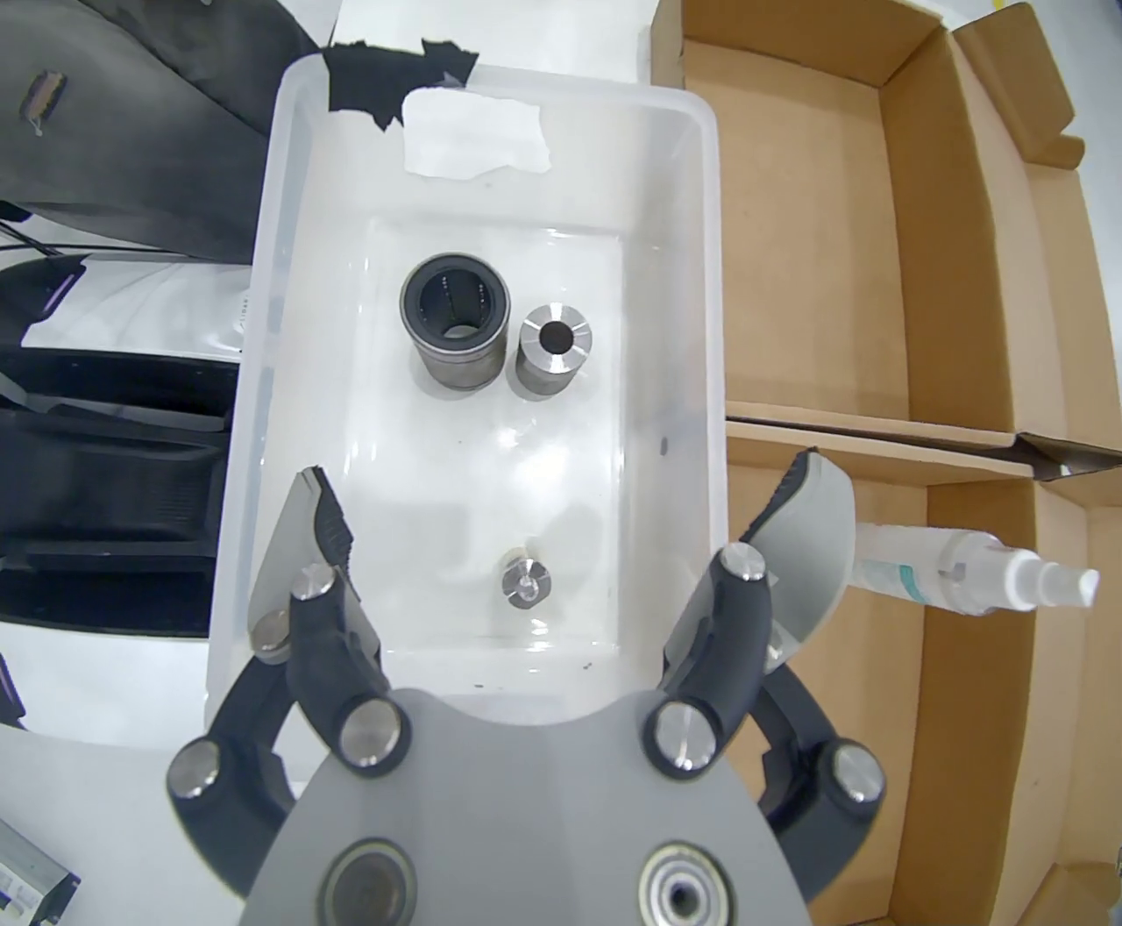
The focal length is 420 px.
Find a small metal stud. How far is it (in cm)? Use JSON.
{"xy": [526, 585], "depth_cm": 20.7}
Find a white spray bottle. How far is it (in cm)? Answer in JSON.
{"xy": [966, 580], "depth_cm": 17.3}
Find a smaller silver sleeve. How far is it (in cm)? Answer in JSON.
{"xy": [554, 345], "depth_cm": 22.7}
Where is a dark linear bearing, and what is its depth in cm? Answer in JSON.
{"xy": [456, 321], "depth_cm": 24.7}
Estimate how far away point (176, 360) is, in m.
0.467
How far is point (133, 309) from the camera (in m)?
0.470
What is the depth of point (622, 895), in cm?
4.4
